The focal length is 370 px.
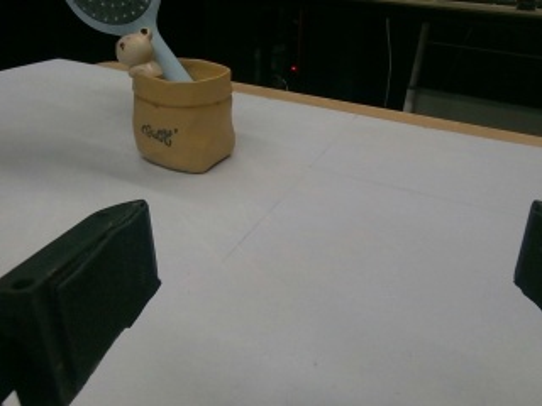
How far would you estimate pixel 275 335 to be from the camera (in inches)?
7.08

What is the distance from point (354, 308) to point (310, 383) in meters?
0.048

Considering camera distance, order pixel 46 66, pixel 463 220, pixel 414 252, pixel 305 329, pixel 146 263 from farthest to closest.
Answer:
pixel 46 66 > pixel 463 220 > pixel 414 252 > pixel 305 329 > pixel 146 263

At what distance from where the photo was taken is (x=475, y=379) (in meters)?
0.156

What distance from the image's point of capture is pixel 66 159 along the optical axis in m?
0.336

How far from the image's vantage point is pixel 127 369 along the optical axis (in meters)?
0.168

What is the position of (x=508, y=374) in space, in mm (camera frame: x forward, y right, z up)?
(156, 108, -78)

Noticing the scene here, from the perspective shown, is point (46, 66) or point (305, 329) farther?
point (46, 66)

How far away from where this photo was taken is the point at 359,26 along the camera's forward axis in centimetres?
156.0

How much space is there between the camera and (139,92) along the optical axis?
293 millimetres

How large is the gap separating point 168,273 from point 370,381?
12.4 centimetres

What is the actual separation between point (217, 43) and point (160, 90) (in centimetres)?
135.9

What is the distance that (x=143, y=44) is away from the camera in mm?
281

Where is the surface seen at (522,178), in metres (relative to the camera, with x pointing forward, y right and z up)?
(0.302, 0.220, 0.022)

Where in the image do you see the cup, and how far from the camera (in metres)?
(183, 114), 0.285 metres

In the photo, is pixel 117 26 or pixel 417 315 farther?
pixel 117 26

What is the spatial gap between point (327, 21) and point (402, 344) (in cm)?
176.0

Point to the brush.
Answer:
[114,12]

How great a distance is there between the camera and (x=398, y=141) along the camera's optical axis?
37.1cm
